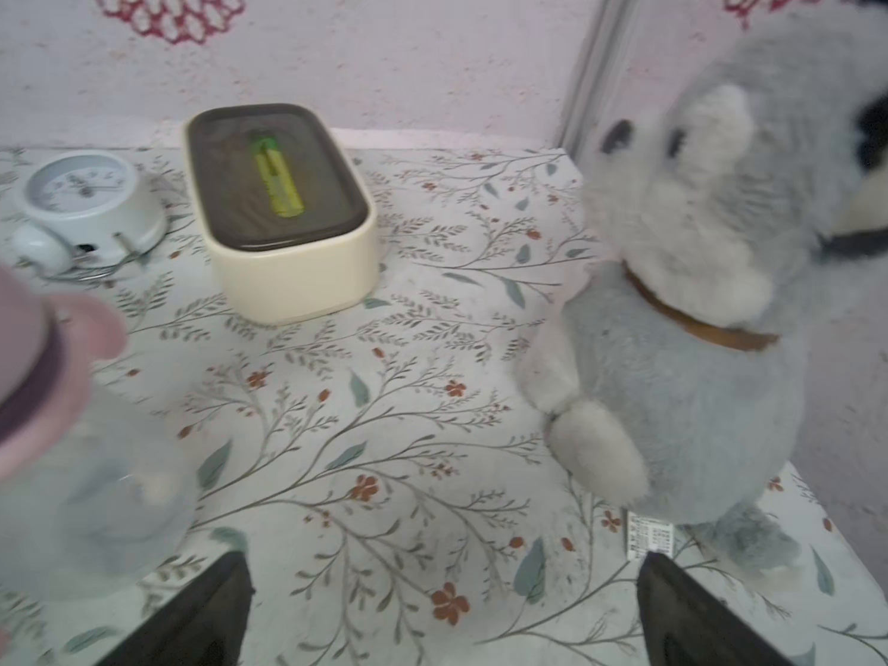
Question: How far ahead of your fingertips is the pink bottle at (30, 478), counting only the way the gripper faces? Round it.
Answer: 0.04 m

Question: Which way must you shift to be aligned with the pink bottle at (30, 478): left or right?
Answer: left

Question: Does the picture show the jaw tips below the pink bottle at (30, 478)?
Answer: yes

